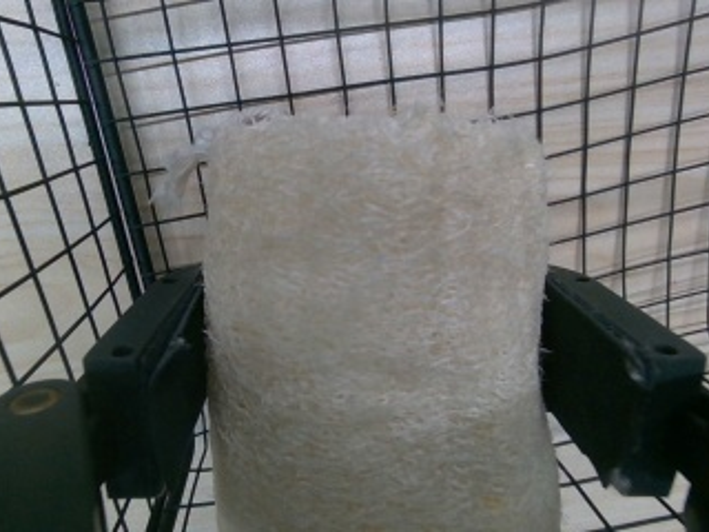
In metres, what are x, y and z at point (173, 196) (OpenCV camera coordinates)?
(-0.047, -0.018, 0.122)

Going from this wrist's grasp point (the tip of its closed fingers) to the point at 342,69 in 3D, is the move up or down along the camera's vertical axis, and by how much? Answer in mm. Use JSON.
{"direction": "up", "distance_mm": 56}

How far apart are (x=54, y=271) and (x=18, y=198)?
0.021 meters

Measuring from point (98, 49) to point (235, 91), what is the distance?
3.3 centimetres

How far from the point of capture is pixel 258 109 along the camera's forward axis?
0.118 metres

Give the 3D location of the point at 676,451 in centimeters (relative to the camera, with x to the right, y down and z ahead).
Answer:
(4.5, 2.6, 7.0)

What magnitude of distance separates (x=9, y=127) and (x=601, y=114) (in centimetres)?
15.1

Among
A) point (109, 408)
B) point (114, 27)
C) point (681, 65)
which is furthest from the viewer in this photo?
point (681, 65)

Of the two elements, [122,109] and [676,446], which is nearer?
[676,446]

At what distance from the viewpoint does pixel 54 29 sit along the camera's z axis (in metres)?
0.106

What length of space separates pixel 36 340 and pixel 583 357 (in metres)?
0.137

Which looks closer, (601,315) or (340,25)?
(601,315)

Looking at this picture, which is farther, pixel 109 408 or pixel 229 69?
pixel 229 69

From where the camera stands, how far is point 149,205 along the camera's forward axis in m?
0.121

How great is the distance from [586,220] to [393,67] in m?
0.069

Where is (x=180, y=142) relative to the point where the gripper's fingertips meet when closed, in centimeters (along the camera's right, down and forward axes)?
(-4.6, -3.8, 0.4)

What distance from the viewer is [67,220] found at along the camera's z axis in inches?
4.75

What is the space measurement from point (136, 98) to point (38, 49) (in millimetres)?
22

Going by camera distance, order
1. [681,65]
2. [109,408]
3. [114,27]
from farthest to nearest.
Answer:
[681,65] > [114,27] > [109,408]

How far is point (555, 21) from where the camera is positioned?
0.122m

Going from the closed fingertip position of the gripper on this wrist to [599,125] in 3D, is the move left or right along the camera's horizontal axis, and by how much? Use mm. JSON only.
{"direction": "right", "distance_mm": 63}

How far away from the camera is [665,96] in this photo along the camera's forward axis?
0.132 m

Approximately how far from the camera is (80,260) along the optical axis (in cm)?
12.5

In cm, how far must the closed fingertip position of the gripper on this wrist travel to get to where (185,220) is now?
5.2

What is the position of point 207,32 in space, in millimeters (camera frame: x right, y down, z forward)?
(-35, -55, 111)

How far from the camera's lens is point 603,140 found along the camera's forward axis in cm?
13.4

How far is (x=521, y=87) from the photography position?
12.7 cm
